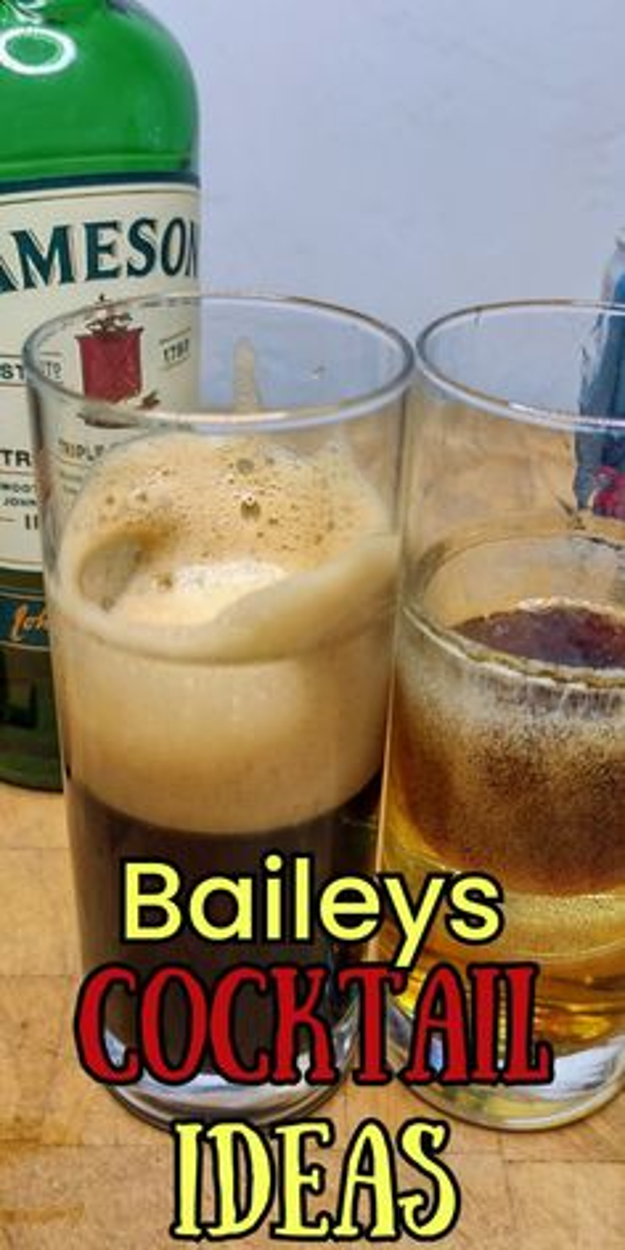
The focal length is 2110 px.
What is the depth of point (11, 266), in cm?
48.4
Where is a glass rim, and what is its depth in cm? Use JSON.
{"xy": [226, 417], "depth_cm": 38.0}
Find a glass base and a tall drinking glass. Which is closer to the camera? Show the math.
Glass base: at (231, 1095), depth: about 44.9 cm
Tall drinking glass: at (218, 631), depth: about 39.3 cm
Compare the depths: 39.3 < 44.9
Answer: tall drinking glass
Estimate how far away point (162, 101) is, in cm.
50.5
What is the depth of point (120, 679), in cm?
40.0
